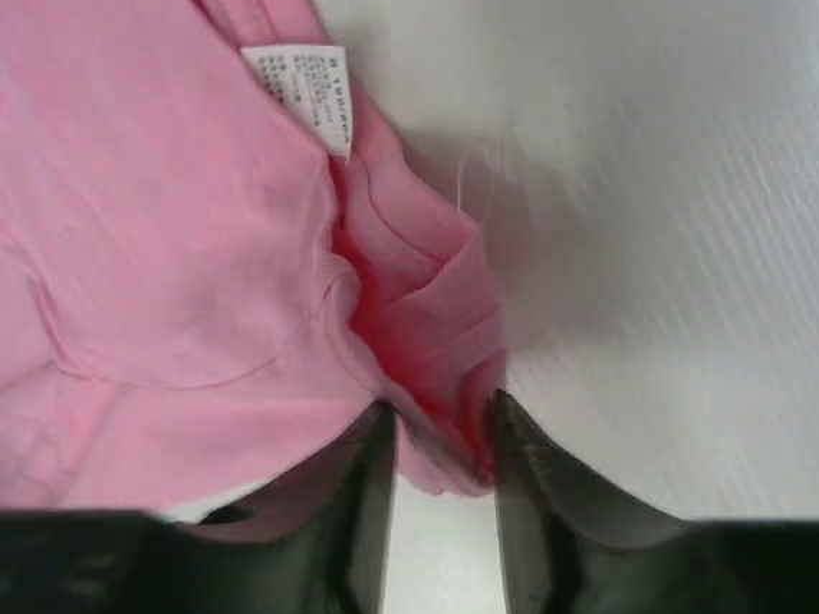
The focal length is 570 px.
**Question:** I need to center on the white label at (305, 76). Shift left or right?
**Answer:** My answer: left.

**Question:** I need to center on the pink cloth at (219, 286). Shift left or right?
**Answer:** My answer: left.

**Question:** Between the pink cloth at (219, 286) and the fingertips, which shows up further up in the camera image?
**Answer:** The pink cloth at (219, 286) is further up in the camera image.

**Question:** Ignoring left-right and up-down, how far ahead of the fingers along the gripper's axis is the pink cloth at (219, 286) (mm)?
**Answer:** Looks like 60 mm.

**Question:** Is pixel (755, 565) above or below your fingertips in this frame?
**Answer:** In the frame, pixel (755, 565) is below the fingertips.

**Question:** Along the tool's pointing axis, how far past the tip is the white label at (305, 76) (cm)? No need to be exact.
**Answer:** Approximately 7 cm.

